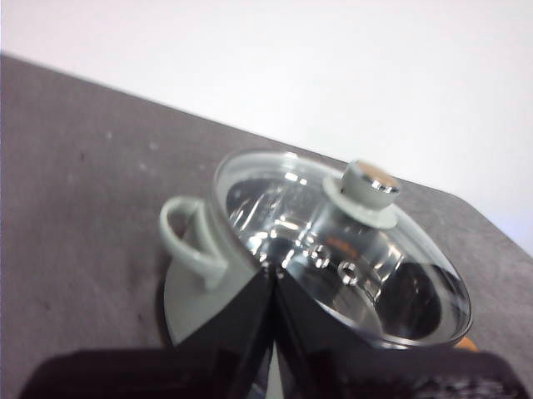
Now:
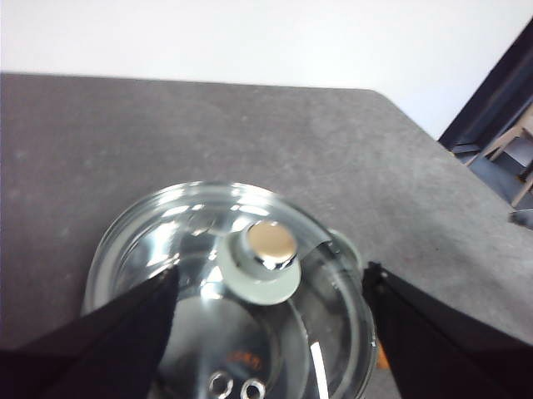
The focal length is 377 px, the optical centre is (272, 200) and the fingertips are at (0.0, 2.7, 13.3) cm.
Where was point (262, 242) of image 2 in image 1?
[369, 170]
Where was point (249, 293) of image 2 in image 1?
[351, 210]
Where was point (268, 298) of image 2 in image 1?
[367, 218]
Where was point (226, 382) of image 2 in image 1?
[326, 253]
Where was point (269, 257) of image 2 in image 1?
[375, 179]
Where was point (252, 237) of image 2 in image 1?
[361, 165]
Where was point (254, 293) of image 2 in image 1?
[355, 211]
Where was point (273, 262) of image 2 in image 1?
[378, 183]
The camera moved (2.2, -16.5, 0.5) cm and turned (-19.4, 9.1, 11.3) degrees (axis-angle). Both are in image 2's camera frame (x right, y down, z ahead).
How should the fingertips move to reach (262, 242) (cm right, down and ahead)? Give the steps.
Match in image 1: (369, 170)
Lens distortion: small
Corrected for the turn = (369, 170) rotated by (19.4, -9.1, -11.3) degrees = (292, 21)
Parallax in y = 21 - 242 = -221 px
Pixels from centre = 21 - 200 = -179 px
Depth = (focal length × move down - pixels from centre × move ahead) / parallax = (377 × (-16.5) - (-179) × 0.5) / (-221) = (-6220.5 - (-89.5)) / (-221) = -6131 / (-221) = 27.7 cm
Right of the camera = (x - centre x) × depth / focal length = (262 - 272) × 27.7 / 377 = -0.7 cm
Down from the camera = (y - centre y) × depth / focal length = (242 - 200) × 27.7 / 377 = 3.1 cm
Offset = (right, down, depth) - fingertips = (-0.7, 3.1, 27.7) - (0.0, 2.7, 13.3) = (-0.7, 0.4, 14.4) cm
Between the fingers? no
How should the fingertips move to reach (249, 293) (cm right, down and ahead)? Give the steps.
Match in image 1: (351, 210)
Lens distortion: small
Corrected for the turn = (351, 210) rotated by (19.4, -9.1, -11.3) degrees = (280, 69)
Parallax in y = 69 - 293 = -224 px
Pixels from centre = 69 - 200 = -131 px
Depth = (focal length × move down - pixels from centre × move ahead) / parallax = (377 × (-16.5) - (-131) × 0.5) / (-224) = (-6220.5 - (-65.5)) / (-224) = -6155 / (-224) = 27.5 cm
Right of the camera = (x - centre x) × depth / focal length = (249 - 272) × 27.5 / 377 = -1.7 cm
Down from the camera = (y - centre y) × depth / focal length = (293 - 200) × 27.5 / 377 = 6.8 cm
Offset = (right, down, depth) - fingertips = (-1.7, 6.8, 27.5) - (0.0, 2.7, 13.3) = (-1.7, 4.1, 14.2) cm
Between the fingers? no
